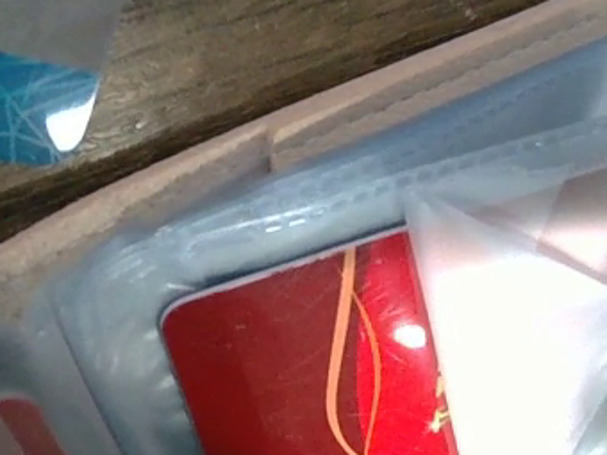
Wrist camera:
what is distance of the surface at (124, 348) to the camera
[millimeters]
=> Roughly 64 millimeters.
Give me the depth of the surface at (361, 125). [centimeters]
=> Roughly 6.9 centimeters.
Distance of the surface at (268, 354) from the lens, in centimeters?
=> Roughly 7.4 centimeters.
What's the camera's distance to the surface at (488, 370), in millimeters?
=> Roughly 92 millimeters.
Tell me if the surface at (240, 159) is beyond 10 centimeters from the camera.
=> Nope.
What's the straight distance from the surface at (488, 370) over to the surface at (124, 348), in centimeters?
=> Roughly 5.0 centimeters.
